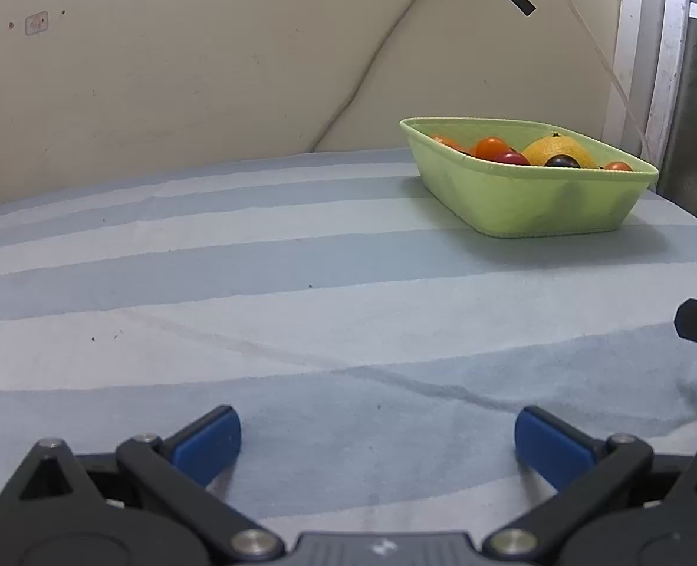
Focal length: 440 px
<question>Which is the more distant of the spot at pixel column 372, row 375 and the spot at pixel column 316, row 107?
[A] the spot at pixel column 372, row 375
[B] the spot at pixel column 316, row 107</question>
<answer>B</answer>
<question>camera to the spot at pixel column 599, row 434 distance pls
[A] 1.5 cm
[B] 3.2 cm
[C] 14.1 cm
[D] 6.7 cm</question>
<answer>C</answer>
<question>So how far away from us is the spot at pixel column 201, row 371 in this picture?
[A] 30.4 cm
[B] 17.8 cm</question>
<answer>B</answer>
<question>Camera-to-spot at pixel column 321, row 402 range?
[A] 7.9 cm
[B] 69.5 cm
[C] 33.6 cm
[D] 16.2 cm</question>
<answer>D</answer>
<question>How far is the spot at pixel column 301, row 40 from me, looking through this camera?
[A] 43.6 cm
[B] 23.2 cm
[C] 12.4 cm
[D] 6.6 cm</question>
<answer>A</answer>
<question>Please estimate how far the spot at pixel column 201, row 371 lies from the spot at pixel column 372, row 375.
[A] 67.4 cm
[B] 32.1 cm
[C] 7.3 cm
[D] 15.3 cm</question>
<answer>C</answer>
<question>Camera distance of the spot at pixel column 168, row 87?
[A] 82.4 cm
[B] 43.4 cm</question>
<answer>B</answer>
